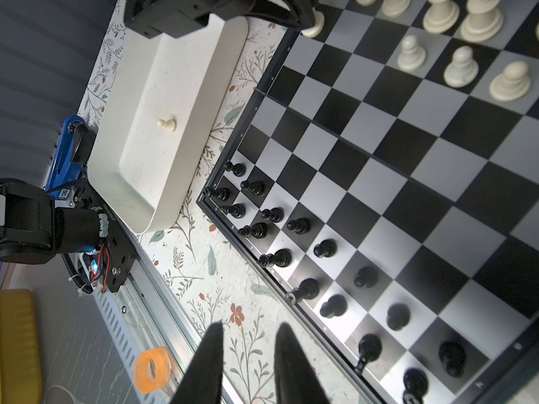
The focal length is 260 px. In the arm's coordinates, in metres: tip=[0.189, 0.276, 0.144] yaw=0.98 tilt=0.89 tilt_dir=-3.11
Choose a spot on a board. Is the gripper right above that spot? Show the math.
Board: pixel (475, 198)
Going straight down, the gripper lands at: (340, 294)
Offset right in the picture ≈ 0.082 m
Offset up in the picture ≈ 0.056 m
Picture right, in the arm's axes = (cos(yaw), sin(yaw)) = (cos(0.98), sin(0.98)) = (0.557, 0.830)
Picture up, in the arm's axes = (-sin(yaw), cos(yaw)) = (-0.830, 0.557)
Move = offset right × picture right + offset up × picture up = 0.082 × (0.557, 0.830) + 0.056 × (-0.830, 0.557) = (-0.001, 0.099) m
Target = tip + move = (0.189, 0.276) + (-0.001, 0.099) = (0.188, 0.375) m
Length of the move = √((-0.001)² + 0.099²) = 0.099 m
Lined up (within 0.02 m)? 0.099 ≥ 0.02, so no
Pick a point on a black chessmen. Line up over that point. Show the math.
Black chessmen: pixel (324, 250)
Going straight down, the gripper lands at: (340, 294)
Offset right in the picture ≈ -0.004 m
Offset up in the picture ≈ 0.029 m
Picture right, in the arm's axes = (cos(yaw), sin(yaw)) = (cos(0.98), sin(0.98)) = (0.557, 0.830)
Picture up, in the arm's axes = (-sin(yaw), cos(yaw)) = (-0.830, 0.557)
Move = offset right × picture right + offset up × picture up = -0.004 × (0.557, 0.830) + 0.029 × (-0.830, 0.557) = (-0.026, 0.013) m
Target = tip + move = (0.189, 0.276) + (-0.026, 0.013) = (0.163, 0.289) m
Length of the move = √((-0.026)² + 0.013²) = 0.029 m
Already lined up (within 0.02 m)? 0.029 ≥ 0.02, so no
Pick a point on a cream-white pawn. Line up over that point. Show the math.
Cream-white pawn: pixel (511, 82)
Going straight down, the gripper lands at: (340, 294)
Offset right in the picture ≈ 0.101 m
Offset up in the picture ≈ 0.106 m
Picture right, in the arm's axes = (cos(yaw), sin(yaw)) = (cos(0.98), sin(0.98)) = (0.557, 0.830)
Picture up, in the arm's axes = (-sin(yaw), cos(yaw)) = (-0.830, 0.557)
Move = offset right × picture right + offset up × picture up = 0.101 × (0.557, 0.830) + 0.106 × (-0.830, 0.557) = (-0.032, 0.143) m
Target = tip + move = (0.189, 0.276) + (-0.032, 0.143) = (0.157, 0.419) m
Length of the move = √((-0.032)² + 0.143²) = 0.147 m
Already lined up (within 0.02 m)? 0.147 ≥ 0.02, so no
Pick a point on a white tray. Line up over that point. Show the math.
White tray: pixel (173, 73)
Going straight down, the gripper lands at: (340, 294)
Offset right in the picture ≈ -0.210 m
Offset up in the picture ≈ 0.253 m
Picture right, in the arm's axes = (cos(yaw), sin(yaw)) = (cos(0.98), sin(0.98)) = (0.557, 0.830)
Picture up, in the arm's axes = (-sin(yaw), cos(yaw)) = (-0.830, 0.557)
Move = offset right × picture right + offset up × picture up = -0.210 × (0.557, 0.830) + 0.253 × (-0.830, 0.557) = (-0.327, -0.033) m
Target = tip + move = (0.189, 0.276) + (-0.327, -0.033) = (-0.138, 0.243) m
Length of the move = √((-0.327)² + (-0.033)²) = 0.329 m
Already lined up (within 0.02 m)? 0.329 ≥ 0.02, so no
